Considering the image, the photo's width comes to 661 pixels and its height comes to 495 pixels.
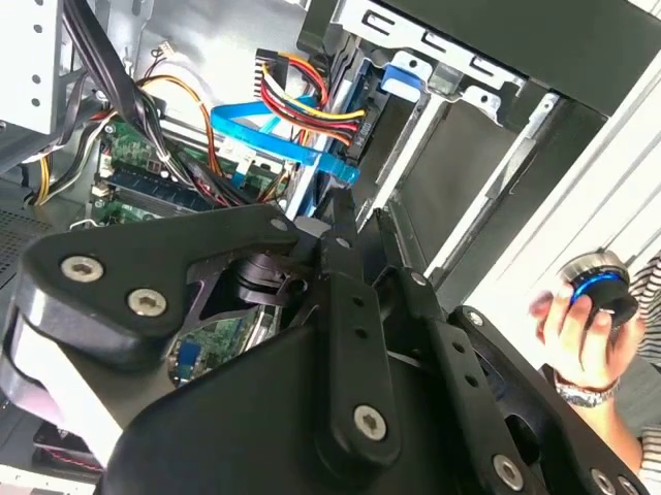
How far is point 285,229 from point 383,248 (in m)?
0.039

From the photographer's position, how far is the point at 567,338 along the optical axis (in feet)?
1.321

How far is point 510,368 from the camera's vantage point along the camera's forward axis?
104 mm

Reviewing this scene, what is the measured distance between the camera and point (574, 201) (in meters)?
0.388

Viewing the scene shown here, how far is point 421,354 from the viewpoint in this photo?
9.7cm

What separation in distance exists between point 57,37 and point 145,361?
0.159 metres

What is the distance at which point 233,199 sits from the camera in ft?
0.958

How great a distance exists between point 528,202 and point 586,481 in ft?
0.446

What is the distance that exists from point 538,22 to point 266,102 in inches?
4.56

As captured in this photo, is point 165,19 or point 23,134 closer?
point 23,134

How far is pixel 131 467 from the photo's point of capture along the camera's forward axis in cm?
5.0

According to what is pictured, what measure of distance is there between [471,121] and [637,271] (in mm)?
317

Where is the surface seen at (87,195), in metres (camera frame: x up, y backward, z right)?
(0.045, -0.365, -0.216)

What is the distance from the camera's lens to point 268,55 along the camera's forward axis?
18.6 centimetres

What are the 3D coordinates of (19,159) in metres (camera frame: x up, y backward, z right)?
(0.046, -0.216, -0.165)

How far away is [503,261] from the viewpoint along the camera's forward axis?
1.396ft

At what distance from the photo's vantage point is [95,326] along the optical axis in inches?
2.46

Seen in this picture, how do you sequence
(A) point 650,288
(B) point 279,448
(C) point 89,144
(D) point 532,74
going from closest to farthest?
(B) point 279,448 < (D) point 532,74 < (C) point 89,144 < (A) point 650,288

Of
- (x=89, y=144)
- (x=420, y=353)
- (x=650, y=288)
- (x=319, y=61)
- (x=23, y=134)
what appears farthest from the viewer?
(x=650, y=288)

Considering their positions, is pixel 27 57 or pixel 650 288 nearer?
pixel 27 57

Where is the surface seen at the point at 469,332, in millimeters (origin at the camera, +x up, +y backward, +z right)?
(-24, -115, 39)

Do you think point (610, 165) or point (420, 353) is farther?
point (610, 165)

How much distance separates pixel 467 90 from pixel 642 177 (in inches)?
12.07
